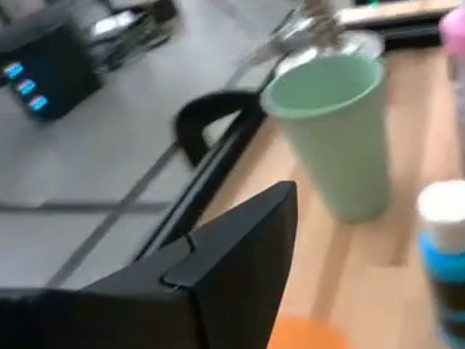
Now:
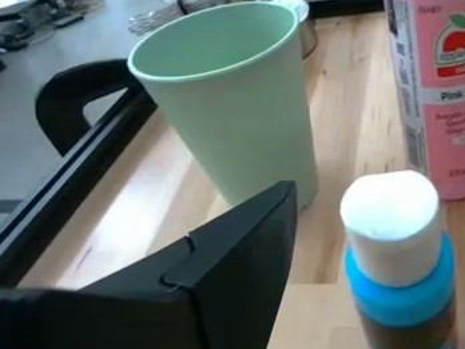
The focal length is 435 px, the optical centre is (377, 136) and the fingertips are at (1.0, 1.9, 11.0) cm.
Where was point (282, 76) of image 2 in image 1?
[370, 114]
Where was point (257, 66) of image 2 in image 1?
[357, 108]
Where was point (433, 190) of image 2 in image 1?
out of view
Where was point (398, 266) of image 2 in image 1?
[454, 240]
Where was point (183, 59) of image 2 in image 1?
[299, 98]
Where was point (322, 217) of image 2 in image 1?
[396, 219]
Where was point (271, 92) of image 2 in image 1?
[365, 126]
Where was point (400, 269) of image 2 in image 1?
[454, 242]
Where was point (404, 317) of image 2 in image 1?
[457, 276]
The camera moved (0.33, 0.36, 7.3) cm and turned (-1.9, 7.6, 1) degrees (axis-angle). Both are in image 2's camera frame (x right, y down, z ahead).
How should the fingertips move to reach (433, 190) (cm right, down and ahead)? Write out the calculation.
In image 1: out of view, so can't triangulate
Depth ≈ 11.8 cm
Right of the camera = (x − centre x) × depth ÷ focal length = (433 − 377) × 11.8 ÷ 435 = 1.5 cm
Down from the camera = (y − centre y) × depth ÷ focal length = (190 − 136) × 11.8 ÷ 435 = 1.5 cm
From the fingertips = (right, down, depth) − fingertips = (1.5, 1.5, 11.8) − (1.0, 1.9, 11.0) = (0.5, -0.4, 0.8) cm
If I closed now, would that point be between the fingertips? maybe
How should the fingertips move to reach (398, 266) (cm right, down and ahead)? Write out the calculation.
In image 1: (454, 240)
Lens distortion: small
Corrected for the turn = (454, 240) rotated by (1.9, -7.6, -1) degrees = (397, 223)
Parallax in y = 223 − 266 = -43 px
Pixels from centre = 223 − 136 = 87 px
Depth = (focal length × move down − pixels from centre × move ahead) ÷ parallax = (435 × 0.36 − 87 × 7.3) ÷ (-43) = (156.6 − 635.1) ÷ (-43) = -478.5 ÷ (-43) = 11.1 cm
Right of the camera = (x − centre x) × depth ÷ focal length = (398 − 377) × 11.1 ÷ 435 = 0.5 cm
Down from the camera = (y − centre y) × depth ÷ focal length = (266 − 136) × 11.1 ÷ 435 = 3.3 cm
From the fingertips = (right, down, depth) − fingertips = (0.5, 3.3, 11.1) − (1.0, 1.9, 11.0) = (-0.5, 1.4, 0.1) cm
If I closed now, would that point be between the fingertips? maybe
